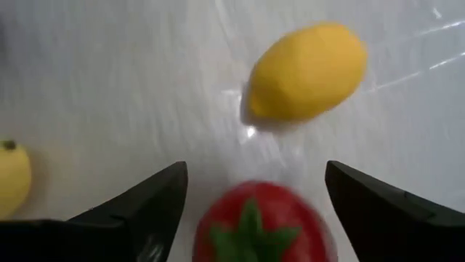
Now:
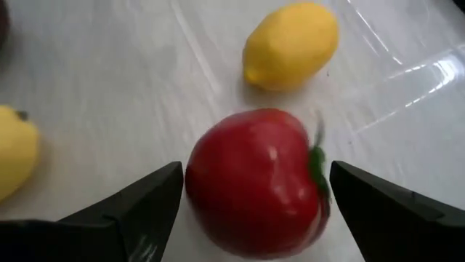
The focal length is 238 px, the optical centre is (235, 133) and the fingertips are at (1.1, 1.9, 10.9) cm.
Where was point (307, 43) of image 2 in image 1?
[323, 87]
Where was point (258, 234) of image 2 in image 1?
out of view
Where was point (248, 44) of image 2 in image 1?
[255, 71]
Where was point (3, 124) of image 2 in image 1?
out of view
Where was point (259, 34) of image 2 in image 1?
[268, 64]
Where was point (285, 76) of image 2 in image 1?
[295, 114]
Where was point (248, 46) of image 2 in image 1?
[255, 73]
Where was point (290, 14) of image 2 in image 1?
[308, 45]
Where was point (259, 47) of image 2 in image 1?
[267, 82]
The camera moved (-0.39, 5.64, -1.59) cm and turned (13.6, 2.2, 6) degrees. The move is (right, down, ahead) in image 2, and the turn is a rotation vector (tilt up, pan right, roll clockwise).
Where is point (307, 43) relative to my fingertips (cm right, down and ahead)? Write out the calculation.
Match in image 1: (323, 87)
Lens distortion: small
Corrected for the turn = (323, 87) rotated by (-13.6, -2.2, -6) degrees = (309, 136)
Parallax in y = 136 - 43 = 93 px
Pixels from centre = 136 - 133 = 3 px
Depth = (focal length × move down - pixels from centre × move ahead) / parallax = (238 × 5.64 - 3 × (-1.59)) / 93 = (1342.32 - (-4.77)) / 93 = 1347.09 / 93 = 14.5 cm
Right of the camera = (x - centre x) × depth / focal length = (307 - 235) × 14.5 / 238 = 4.4 cm
Down from the camera = (y - centre y) × depth / focal length = (43 - 133) × 14.5 / 238 = -5.5 cm
From the fingertips = (right, down, depth) - fingertips = (4.4, -5.5, 14.5) - (1.1, 1.9, 10.9) = (3.3, -7.4, 3.6) cm
Is that point where the fingertips would close? no
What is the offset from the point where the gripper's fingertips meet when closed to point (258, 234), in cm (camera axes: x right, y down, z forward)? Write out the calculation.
Match in image 1: out of view, so can't triangulate
Estimated depth ≈ 8.9 cm
Right of the camera = (x - centre x) × depth / focal length = (258 - 235) × 8.9 / 238 = 0.9 cm
Down from the camera = (y - centre y) × depth / focal length = (234 - 133) × 8.9 / 238 = 3.8 cm
From the fingertips = (right, down, depth) - fingertips = (0.9, 3.8, 8.9) - (1.1, 1.9, 10.9) = (-0.2, 1.9, -2.0) cm
Is that point where the fingertips would close? maybe
